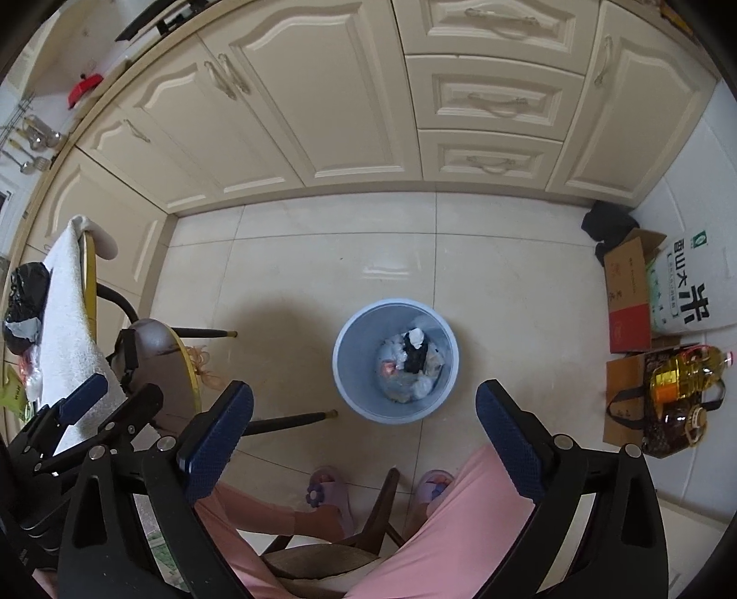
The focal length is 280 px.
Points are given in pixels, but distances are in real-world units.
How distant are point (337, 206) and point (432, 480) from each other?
0.90 metres

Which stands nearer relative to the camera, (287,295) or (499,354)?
(499,354)

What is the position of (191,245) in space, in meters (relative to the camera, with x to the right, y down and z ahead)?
(-0.766, -0.256, 1.098)

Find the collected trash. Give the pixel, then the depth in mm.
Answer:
(410, 364), 701 mm

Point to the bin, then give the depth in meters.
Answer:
(350, 369), 0.605 meters

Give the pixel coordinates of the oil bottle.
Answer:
[681,374]

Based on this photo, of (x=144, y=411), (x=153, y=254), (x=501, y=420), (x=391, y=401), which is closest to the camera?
(x=501, y=420)

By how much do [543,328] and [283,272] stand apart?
2.739 feet

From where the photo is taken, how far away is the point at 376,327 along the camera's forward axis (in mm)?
651

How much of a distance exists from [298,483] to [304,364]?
1.255 feet

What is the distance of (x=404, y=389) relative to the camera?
2.315ft

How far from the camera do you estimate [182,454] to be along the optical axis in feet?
0.20

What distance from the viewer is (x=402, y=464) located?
0.69 meters

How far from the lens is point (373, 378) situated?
713 mm

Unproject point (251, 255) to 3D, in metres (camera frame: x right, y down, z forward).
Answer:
(-0.406, -0.174, 0.986)

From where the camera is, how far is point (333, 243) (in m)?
0.91

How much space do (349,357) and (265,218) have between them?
695 mm

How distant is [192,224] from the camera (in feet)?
3.73

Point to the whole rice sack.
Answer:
[686,296]

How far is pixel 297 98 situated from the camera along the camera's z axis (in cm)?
53.4

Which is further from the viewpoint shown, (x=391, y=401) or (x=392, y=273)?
(x=392, y=273)
